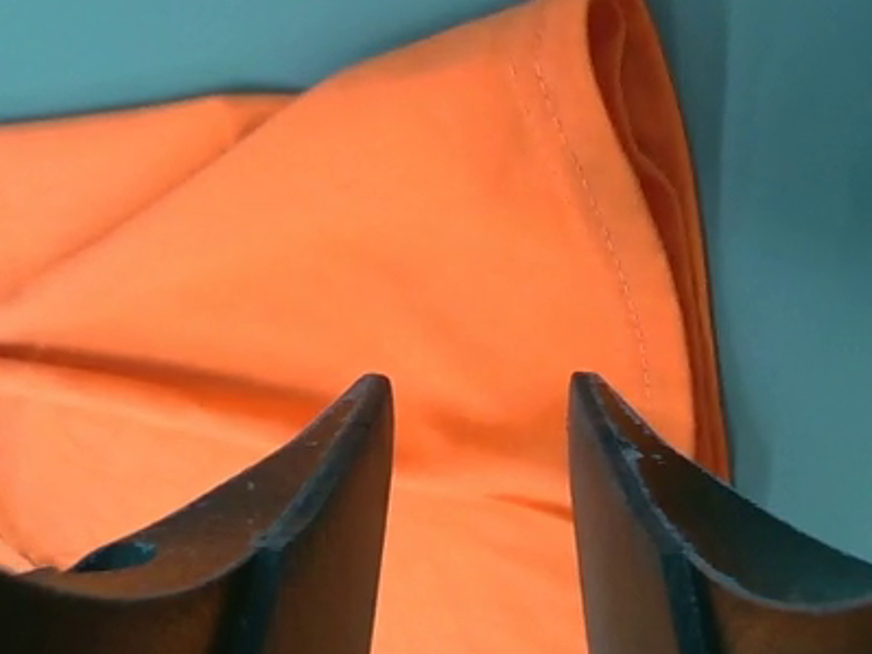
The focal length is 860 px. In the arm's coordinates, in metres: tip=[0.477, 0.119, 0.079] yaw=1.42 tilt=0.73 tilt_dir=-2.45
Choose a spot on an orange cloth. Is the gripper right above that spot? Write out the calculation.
Orange cloth: pixel (75, 320)
Where the gripper would land: (611, 288)
Error right in the image ~ -0.230 m
Error up in the image ~ -0.074 m
Image right, in the arm's axes = (cos(yaw), sin(yaw)) = (cos(1.42), sin(1.42)) = (0.150, 0.989)
Image up, in the arm's axes = (-sin(yaw), cos(yaw)) = (-0.989, 0.150)
Move = error right * image right + error up * image up = -0.230 * (0.150, 0.989) + (-0.074) * (-0.989, 0.150) = (0.039, -0.239) m
New position = tip + move = (0.477, 0.119) + (0.039, -0.239) = (0.516, -0.120) m
Length of the move = sqrt(0.039**2 + (-0.239)**2) = 0.242 m
Lined up (within 0.02 m)? 0.242 >= 0.02, so no
